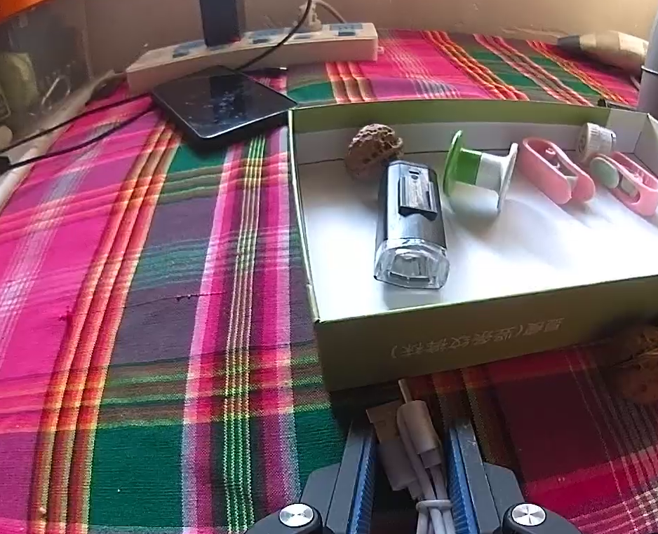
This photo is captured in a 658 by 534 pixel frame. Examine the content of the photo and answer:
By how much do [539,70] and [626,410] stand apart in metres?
0.392

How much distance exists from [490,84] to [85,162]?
335mm

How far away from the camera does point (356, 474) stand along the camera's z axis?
8.8 centimetres

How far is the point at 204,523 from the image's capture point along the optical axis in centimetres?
10.9

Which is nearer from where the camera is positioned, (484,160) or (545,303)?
(545,303)

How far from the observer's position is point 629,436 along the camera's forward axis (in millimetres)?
113

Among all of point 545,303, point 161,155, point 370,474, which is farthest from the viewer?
point 161,155

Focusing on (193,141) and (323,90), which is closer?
(193,141)

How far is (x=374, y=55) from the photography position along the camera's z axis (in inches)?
15.02

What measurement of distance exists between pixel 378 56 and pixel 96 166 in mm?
283

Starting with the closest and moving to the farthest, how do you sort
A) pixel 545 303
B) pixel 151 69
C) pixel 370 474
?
pixel 370 474 → pixel 545 303 → pixel 151 69

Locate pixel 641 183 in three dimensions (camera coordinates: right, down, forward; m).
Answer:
(0.169, -0.053, 0.191)

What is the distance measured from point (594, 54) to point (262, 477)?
569mm

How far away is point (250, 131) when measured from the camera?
274mm

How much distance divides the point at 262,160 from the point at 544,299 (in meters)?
0.183

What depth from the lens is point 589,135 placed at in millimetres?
217

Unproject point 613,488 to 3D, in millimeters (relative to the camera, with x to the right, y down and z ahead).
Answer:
(88, 69, 101)

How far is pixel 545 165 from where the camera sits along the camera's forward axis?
0.203 metres

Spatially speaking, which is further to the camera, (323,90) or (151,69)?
(151,69)

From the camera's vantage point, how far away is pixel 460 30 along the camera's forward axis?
516mm

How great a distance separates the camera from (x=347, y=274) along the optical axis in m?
0.174

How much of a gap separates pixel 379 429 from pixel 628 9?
70.7 centimetres

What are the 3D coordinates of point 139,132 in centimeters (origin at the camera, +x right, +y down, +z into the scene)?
(-15.1, -10.8, 30.6)
